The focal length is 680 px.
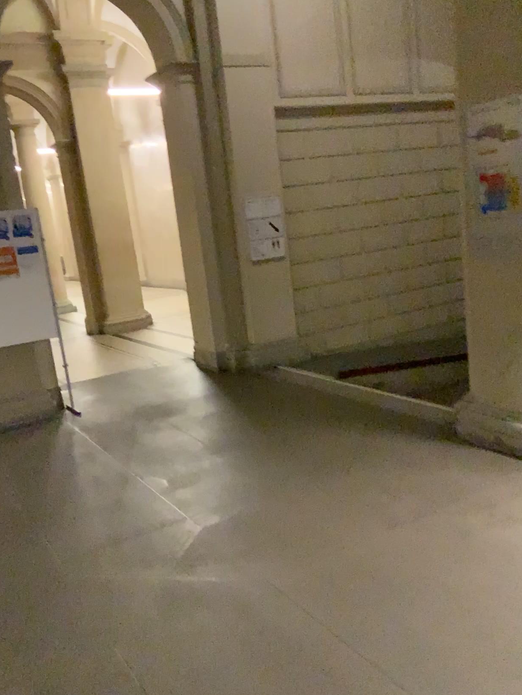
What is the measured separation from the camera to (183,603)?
295 cm

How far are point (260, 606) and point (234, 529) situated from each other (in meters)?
0.78

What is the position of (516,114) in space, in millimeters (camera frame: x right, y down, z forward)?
(1411, -1287, 3789)

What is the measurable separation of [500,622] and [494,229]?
2358mm

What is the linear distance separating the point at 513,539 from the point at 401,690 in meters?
1.19

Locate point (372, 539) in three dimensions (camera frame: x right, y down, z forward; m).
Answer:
(0.55, 0.95, 3.33)

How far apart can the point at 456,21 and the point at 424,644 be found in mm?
3447

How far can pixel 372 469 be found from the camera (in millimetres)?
4228

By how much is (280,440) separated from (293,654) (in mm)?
2441

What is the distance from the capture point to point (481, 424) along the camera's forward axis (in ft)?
14.6

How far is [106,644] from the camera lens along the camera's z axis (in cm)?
271

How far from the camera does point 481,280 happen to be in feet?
14.0

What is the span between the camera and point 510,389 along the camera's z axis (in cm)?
422

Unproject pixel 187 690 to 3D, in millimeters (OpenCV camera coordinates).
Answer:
(-262, 1215, 2381)

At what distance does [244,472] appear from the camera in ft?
14.4

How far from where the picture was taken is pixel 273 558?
128 inches

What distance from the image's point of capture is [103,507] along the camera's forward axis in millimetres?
4091
